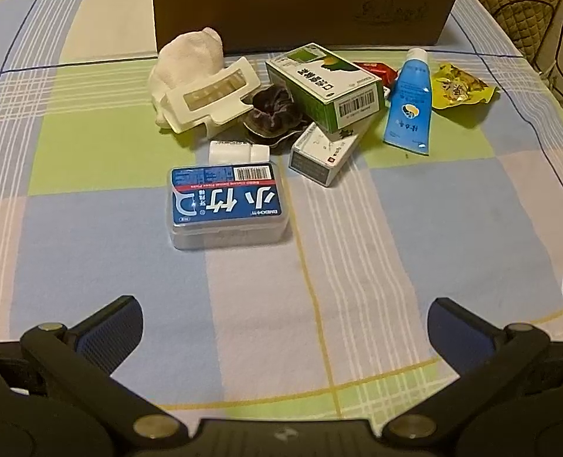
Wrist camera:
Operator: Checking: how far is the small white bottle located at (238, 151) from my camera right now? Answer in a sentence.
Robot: Measured from the camera, the small white bottle located at (238, 151) is 33.7 cm away.
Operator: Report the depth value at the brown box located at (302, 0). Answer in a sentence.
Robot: The depth of the brown box located at (302, 0) is 39.7 cm.
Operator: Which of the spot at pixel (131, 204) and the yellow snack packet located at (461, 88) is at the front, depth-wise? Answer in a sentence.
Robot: The spot at pixel (131, 204) and the yellow snack packet located at (461, 88) differ in depth, and the closer of them is the spot at pixel (131, 204).
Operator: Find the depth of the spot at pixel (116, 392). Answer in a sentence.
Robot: Relative to the camera, the spot at pixel (116, 392) sits at a depth of 7.1 cm.
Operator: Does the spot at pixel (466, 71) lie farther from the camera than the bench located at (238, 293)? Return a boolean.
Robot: True
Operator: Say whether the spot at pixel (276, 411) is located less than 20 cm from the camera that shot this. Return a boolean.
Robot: False
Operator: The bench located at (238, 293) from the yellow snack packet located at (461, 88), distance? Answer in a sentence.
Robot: The yellow snack packet located at (461, 88) lies at a distance from the bench located at (238, 293) of about 32.3 cm.
